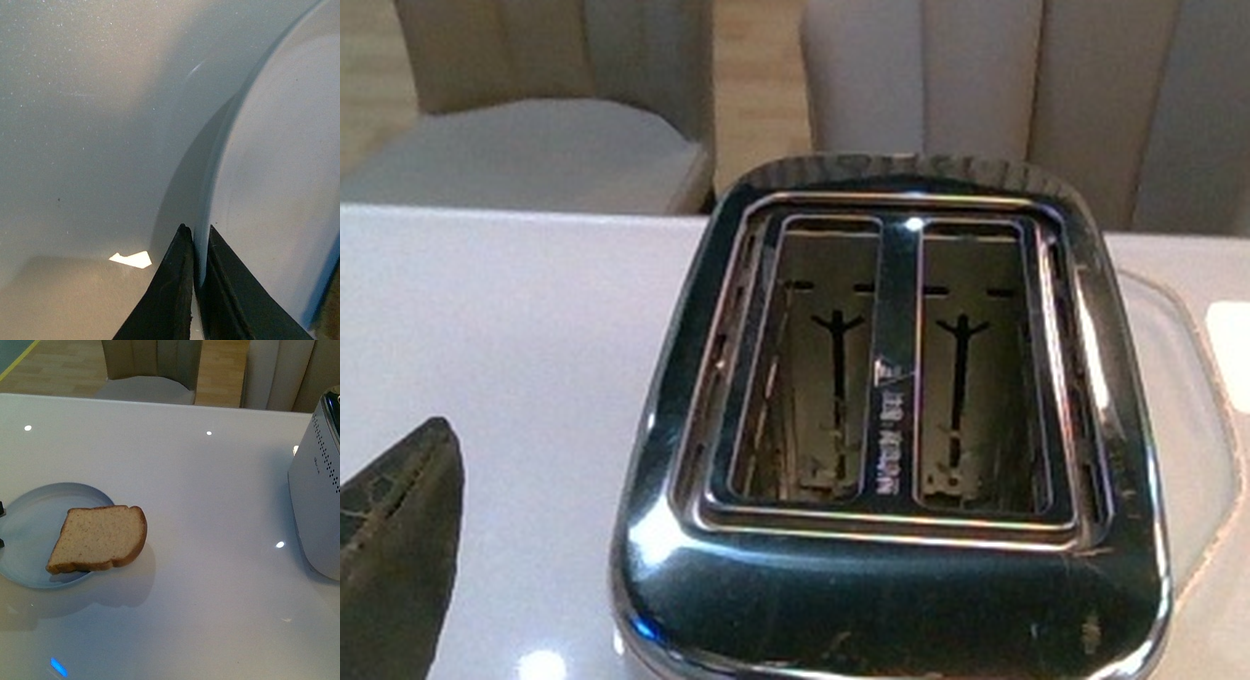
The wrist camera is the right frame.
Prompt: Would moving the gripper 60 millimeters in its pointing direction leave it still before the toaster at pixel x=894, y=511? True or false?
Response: True.

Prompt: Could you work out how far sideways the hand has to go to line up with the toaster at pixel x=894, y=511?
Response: Right 1.5 centimeters.

